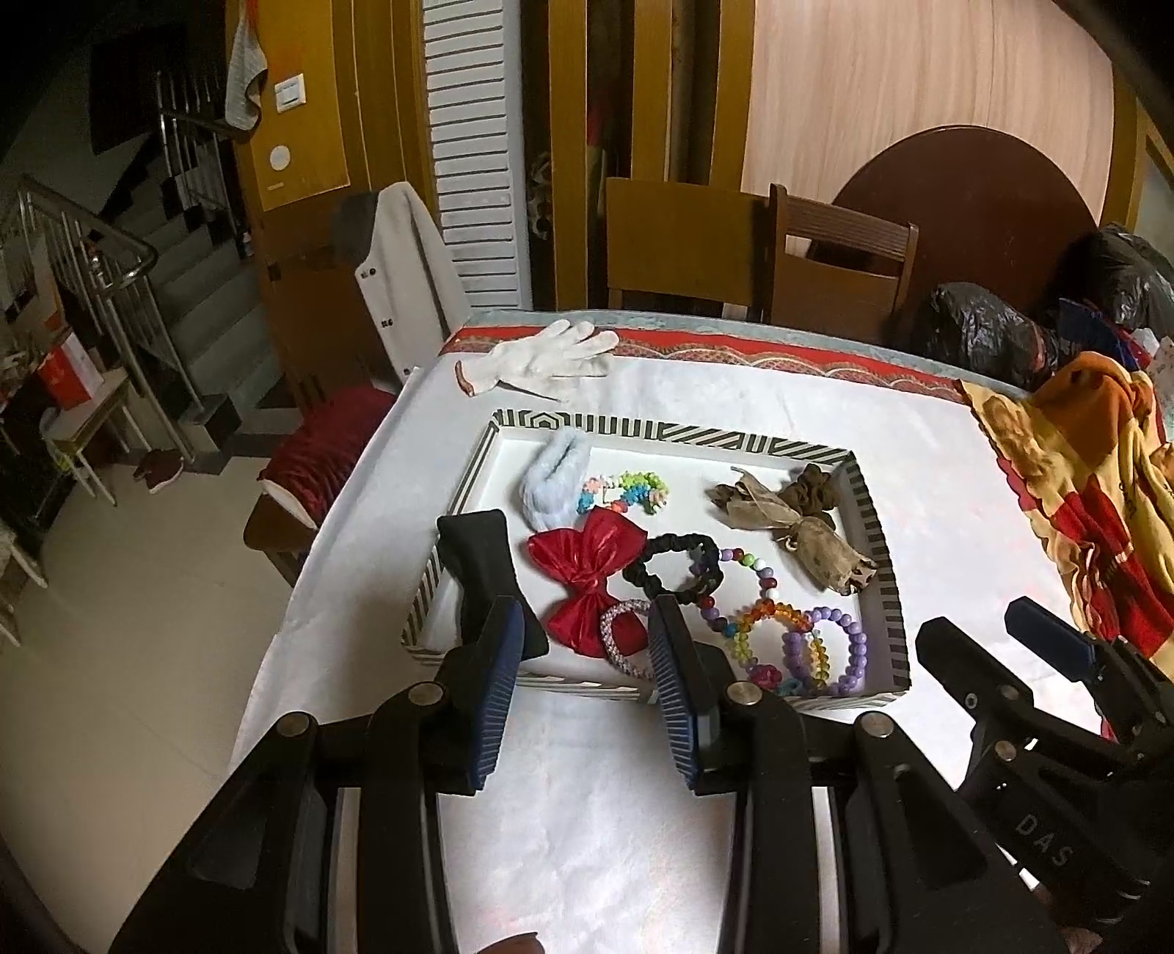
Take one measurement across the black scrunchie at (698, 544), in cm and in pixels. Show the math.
Physical size ≈ 6.8 cm
Opposite edges: (624, 569), (720, 569)
Apparent size = 720 − 624 = 96 px
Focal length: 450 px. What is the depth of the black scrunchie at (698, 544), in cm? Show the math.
Depth = focal length × physical size ÷ apparent size = 450 × 6.8 ÷ 96 = 31.9 cm
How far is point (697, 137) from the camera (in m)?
0.765
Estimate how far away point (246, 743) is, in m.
0.220
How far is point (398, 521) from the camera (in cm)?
35.3
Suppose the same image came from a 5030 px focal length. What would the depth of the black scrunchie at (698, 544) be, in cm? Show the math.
Depth = focal length × physical size ÷ apparent size = 5030 × 6.8 ÷ 96 = 356.3 cm
